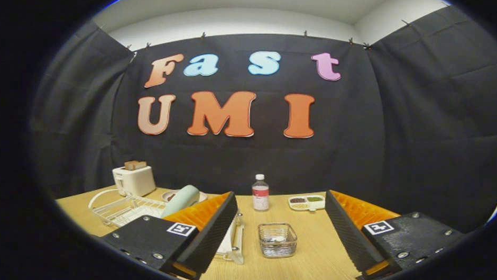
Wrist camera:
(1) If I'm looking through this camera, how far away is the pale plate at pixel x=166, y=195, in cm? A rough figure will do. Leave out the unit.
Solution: 69
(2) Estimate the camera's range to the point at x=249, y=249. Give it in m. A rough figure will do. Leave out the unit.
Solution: 0.37
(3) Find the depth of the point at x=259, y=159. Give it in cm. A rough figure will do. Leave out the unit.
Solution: 85
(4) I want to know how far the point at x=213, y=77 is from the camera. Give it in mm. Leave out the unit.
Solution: 924
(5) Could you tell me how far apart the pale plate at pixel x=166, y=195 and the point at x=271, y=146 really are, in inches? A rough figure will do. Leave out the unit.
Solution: 23
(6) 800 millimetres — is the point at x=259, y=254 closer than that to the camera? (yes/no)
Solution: Yes
